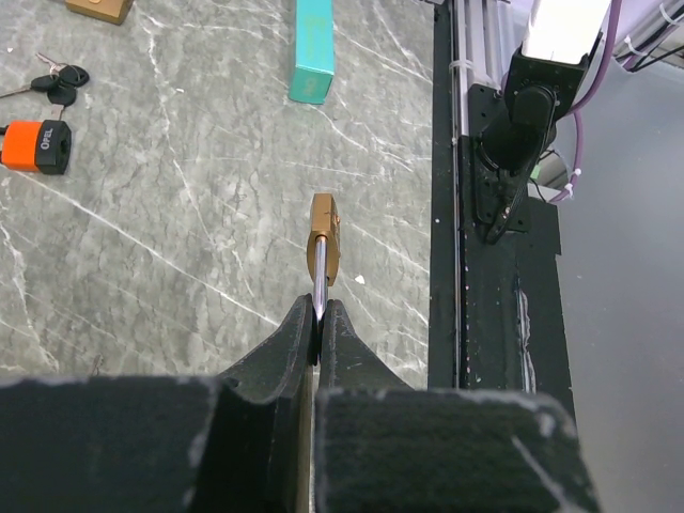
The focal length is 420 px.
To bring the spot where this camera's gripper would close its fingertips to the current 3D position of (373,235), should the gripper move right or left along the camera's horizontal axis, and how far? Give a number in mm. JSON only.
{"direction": "right", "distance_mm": 39}

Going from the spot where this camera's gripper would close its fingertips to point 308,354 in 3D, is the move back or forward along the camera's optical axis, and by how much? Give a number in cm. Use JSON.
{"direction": "back", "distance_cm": 5.2}

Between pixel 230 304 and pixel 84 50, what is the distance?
29.6 centimetres

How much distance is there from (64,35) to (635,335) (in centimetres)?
67.8

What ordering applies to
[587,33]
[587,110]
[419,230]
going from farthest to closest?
1. [587,110]
2. [419,230]
3. [587,33]

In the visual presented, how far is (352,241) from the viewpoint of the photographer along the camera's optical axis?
41.3cm

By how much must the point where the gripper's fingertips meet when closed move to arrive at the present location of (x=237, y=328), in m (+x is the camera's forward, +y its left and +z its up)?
(0.205, 0.081, -0.041)

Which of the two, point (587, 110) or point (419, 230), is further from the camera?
point (587, 110)

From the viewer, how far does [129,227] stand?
360 mm

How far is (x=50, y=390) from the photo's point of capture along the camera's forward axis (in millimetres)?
34

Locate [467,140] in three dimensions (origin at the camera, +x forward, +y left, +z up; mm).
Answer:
(497, -151, 141)

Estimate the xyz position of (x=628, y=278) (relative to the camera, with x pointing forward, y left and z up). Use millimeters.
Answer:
(490, -341, -23)

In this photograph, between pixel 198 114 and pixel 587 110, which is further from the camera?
pixel 587 110

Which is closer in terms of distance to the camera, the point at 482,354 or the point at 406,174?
the point at 482,354

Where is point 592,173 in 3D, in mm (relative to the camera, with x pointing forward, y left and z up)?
(538, -327, 111)

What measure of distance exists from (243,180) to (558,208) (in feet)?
1.208

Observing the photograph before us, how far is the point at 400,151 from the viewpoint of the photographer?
18.54 inches

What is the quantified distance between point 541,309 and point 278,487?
0.435 meters

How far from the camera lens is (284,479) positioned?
65 millimetres

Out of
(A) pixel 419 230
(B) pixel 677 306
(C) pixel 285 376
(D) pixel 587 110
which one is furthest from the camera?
(D) pixel 587 110

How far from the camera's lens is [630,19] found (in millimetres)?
618

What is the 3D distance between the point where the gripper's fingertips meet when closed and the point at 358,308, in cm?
24.4

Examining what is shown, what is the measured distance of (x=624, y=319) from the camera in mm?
467

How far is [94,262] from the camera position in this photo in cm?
34.2

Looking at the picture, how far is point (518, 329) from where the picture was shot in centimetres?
42.5

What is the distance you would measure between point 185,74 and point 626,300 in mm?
549

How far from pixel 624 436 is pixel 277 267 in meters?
0.383
